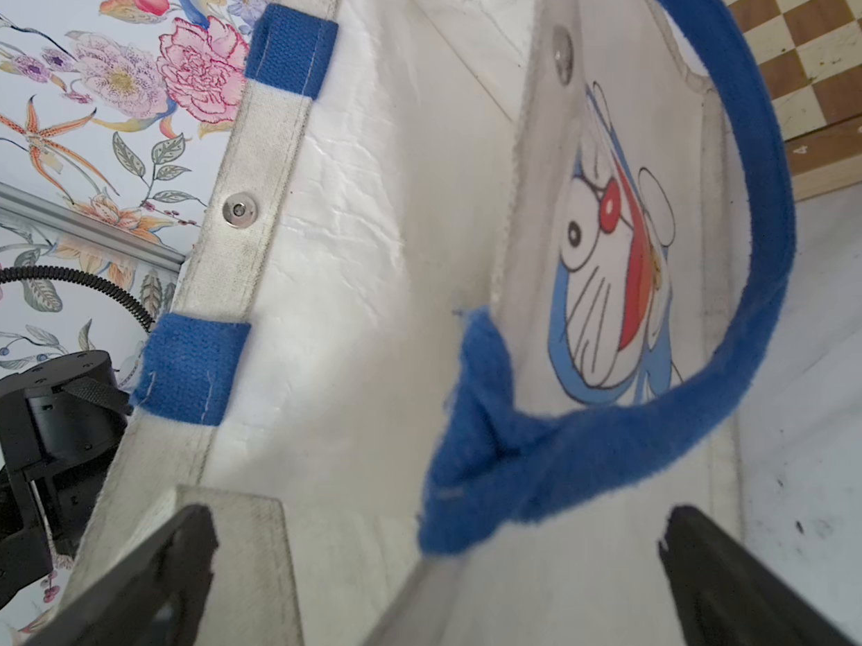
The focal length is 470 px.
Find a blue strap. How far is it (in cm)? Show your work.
Location: (287, 64)
Edges: (278, 88), (301, 12)
Apparent size = √((301 - 278)² + (88 - 12)²) = 79 px
Actual size ≈ 3.6 cm
Distance from the camera = focal length × actual size / apparent size = 470 × 3.6 / 79 = 21.4 cm
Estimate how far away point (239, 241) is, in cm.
21.0
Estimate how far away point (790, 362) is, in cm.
23.5
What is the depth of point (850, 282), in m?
0.230
